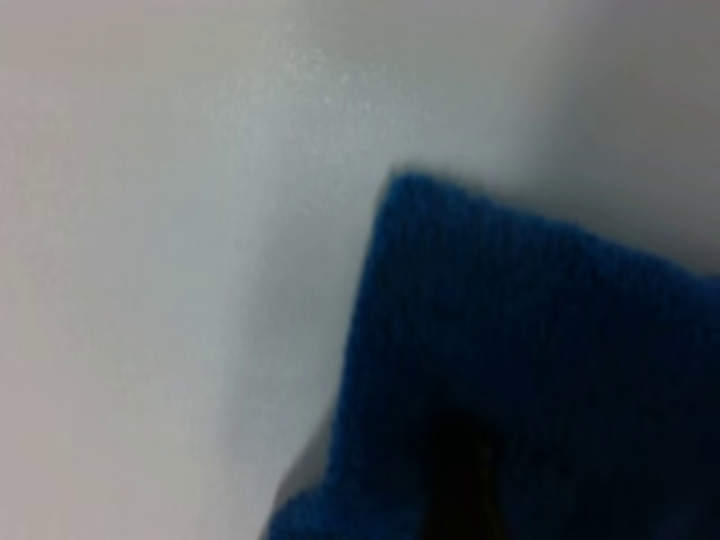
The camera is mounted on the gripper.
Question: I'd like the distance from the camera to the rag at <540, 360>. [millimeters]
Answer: Around 117 millimeters

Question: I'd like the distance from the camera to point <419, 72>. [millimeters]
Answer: Around 111 millimeters

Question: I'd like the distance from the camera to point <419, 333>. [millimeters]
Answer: Around 117 millimeters

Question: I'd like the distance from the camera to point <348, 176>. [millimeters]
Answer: Around 116 millimeters

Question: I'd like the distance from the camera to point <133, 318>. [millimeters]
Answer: Around 123 millimeters

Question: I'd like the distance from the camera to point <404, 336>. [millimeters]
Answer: Around 117 millimeters

